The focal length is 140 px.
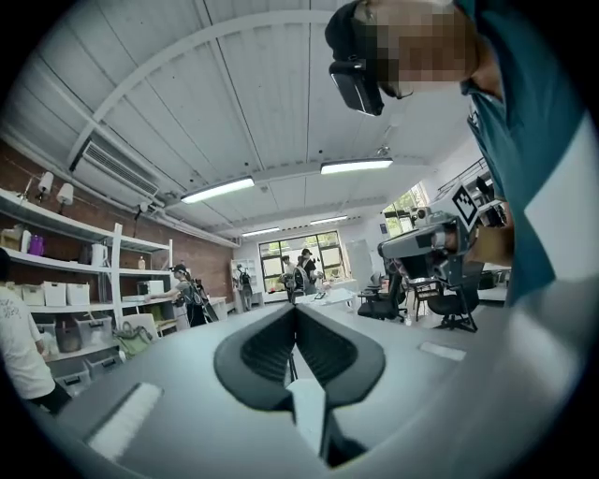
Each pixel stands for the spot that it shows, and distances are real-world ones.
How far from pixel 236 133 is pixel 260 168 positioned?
75.2 cm

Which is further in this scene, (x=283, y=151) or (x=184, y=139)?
(x=283, y=151)

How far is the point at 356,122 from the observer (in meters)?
1.46

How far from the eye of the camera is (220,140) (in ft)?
4.69

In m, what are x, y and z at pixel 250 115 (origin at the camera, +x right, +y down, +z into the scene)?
(-0.508, -1.343, 1.220)

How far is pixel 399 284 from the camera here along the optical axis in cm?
166.4

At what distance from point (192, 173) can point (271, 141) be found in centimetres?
133.7

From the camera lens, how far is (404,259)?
0.652ft

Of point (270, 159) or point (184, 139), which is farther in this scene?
point (270, 159)

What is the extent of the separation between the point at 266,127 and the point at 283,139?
11.59 inches

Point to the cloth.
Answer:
(307, 412)

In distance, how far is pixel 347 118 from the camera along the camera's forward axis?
4.620 ft

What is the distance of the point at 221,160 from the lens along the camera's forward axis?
68.81 inches

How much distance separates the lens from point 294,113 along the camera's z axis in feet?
4.26

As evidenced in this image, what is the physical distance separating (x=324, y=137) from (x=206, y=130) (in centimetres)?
150.5

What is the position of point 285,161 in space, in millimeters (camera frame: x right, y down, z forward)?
(-170, -1208, 2065)

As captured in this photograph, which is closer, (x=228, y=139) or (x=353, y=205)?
(x=228, y=139)

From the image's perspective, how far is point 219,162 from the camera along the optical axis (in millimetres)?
1773
